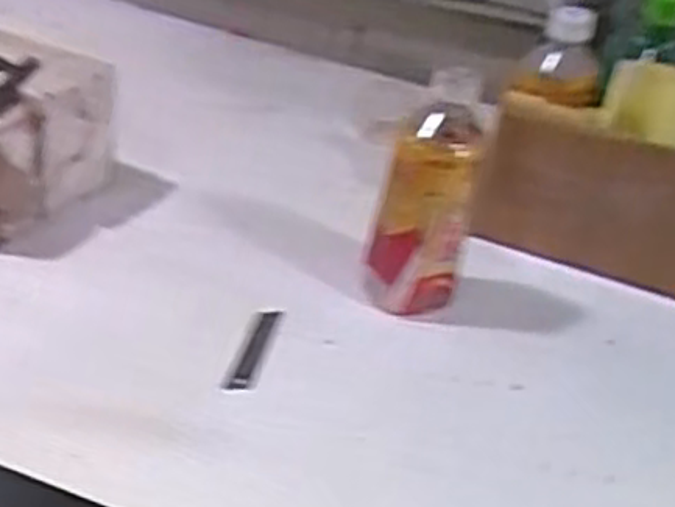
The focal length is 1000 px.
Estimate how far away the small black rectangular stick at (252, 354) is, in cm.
70.0
